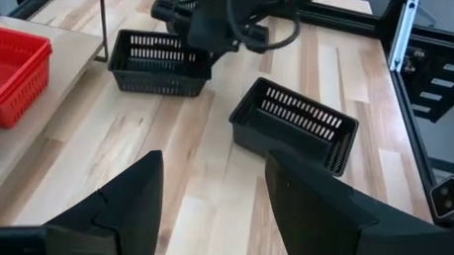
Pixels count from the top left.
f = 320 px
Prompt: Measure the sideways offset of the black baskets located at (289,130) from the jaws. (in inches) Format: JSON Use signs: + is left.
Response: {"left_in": -6.0}

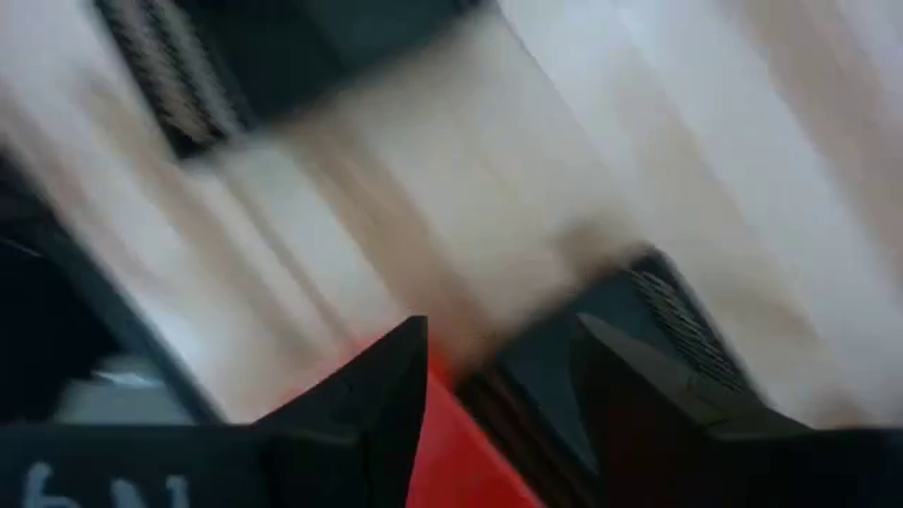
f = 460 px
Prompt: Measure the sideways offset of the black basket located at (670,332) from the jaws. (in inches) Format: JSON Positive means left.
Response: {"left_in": -4.3}

